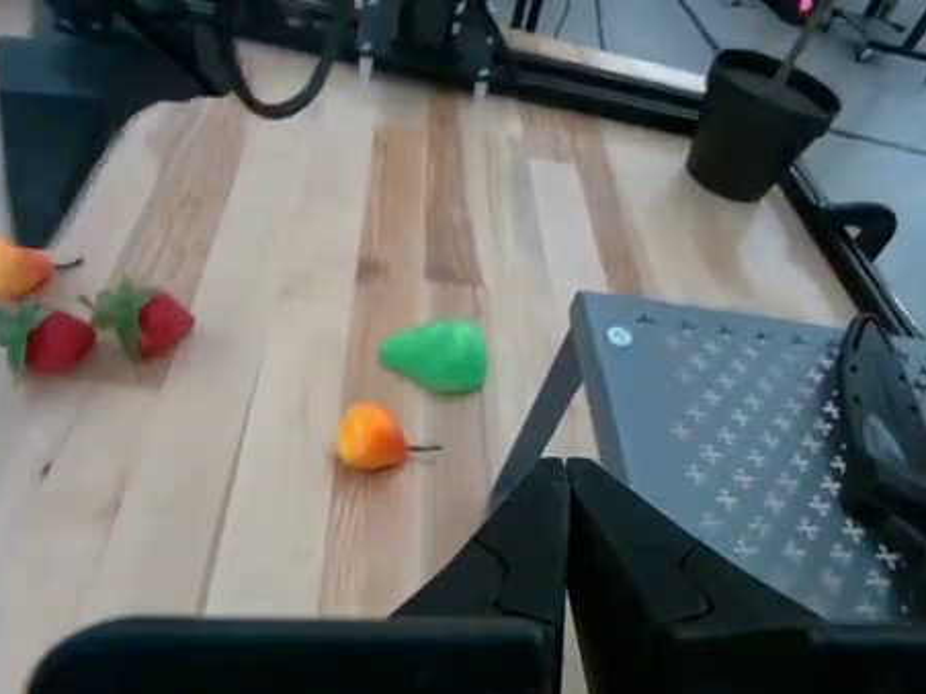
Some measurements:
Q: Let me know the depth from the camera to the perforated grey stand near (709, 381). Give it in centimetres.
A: Approximately 22.5 centimetres.
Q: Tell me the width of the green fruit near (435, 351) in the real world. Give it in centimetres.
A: About 3.9 centimetres across.
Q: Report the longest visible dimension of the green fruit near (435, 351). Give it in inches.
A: Somewhere around 2.4 inches.
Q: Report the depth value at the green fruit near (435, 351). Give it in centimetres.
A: It's about 37.1 centimetres away.
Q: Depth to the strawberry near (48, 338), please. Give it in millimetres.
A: That's 304 millimetres.
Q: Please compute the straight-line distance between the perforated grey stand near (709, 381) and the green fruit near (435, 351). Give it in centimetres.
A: Approximately 18.1 centimetres.
